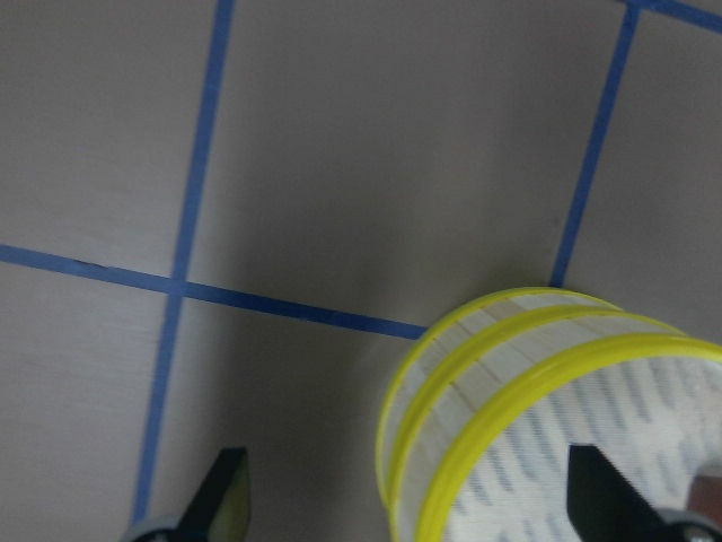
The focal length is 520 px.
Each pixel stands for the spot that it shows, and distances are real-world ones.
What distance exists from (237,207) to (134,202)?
0.199 feet

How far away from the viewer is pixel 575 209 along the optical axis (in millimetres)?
347

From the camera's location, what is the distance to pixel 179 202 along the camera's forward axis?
1.042 feet

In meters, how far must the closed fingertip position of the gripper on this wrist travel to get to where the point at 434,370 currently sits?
0.136

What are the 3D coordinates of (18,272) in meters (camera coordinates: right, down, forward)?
(-0.210, 0.002, 0.314)

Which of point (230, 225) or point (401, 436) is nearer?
point (401, 436)

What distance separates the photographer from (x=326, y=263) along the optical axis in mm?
334

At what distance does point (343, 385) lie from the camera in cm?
34.8

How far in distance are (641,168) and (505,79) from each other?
0.111 m

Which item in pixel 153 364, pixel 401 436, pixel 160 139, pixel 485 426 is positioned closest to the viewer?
pixel 485 426

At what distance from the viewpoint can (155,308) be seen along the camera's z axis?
0.326 metres

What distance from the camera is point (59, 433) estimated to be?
0.332 m

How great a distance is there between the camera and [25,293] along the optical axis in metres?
0.316

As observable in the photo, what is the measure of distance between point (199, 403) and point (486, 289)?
0.203 metres

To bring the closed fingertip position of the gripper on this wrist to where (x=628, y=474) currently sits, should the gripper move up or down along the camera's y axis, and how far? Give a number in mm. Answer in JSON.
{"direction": "down", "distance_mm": 54}

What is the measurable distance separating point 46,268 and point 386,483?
240 millimetres

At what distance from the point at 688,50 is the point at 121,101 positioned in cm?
35.7

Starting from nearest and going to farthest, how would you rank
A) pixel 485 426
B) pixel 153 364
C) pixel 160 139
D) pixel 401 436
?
pixel 485 426 → pixel 401 436 → pixel 160 139 → pixel 153 364

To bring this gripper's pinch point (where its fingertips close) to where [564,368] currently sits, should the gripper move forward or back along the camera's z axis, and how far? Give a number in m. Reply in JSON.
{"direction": "forward", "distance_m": 0.067}

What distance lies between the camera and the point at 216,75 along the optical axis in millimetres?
308

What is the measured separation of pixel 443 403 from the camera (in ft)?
0.871

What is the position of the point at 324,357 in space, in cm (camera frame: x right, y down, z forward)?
(-2.7, 5.8, 34.4)

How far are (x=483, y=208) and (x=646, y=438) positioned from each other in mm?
162

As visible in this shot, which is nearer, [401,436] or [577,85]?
[401,436]

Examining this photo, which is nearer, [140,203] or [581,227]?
[140,203]

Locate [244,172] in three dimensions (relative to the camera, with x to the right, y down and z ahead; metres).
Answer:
(-0.074, -0.060, 0.319)

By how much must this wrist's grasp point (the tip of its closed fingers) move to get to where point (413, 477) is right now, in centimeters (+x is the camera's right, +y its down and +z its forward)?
(1.2, 4.4, 9.9)
